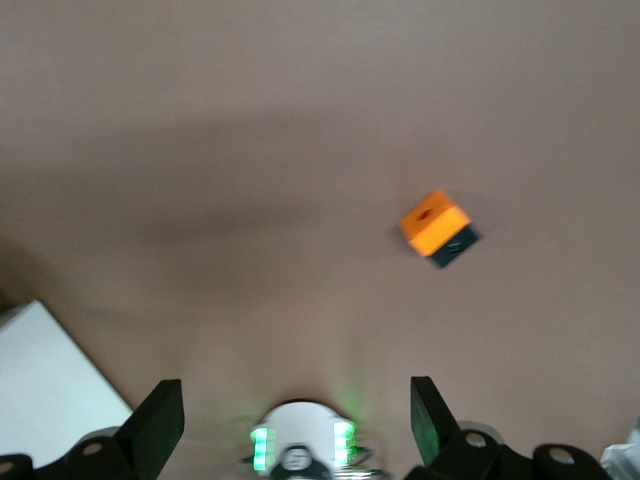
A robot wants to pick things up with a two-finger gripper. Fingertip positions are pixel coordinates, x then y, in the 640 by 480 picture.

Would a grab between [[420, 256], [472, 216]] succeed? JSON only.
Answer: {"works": true}

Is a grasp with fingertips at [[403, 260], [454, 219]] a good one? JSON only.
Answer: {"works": false, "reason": "finger_hits_object"}

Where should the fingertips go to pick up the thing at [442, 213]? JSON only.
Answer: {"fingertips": [[408, 243], [468, 215]]}

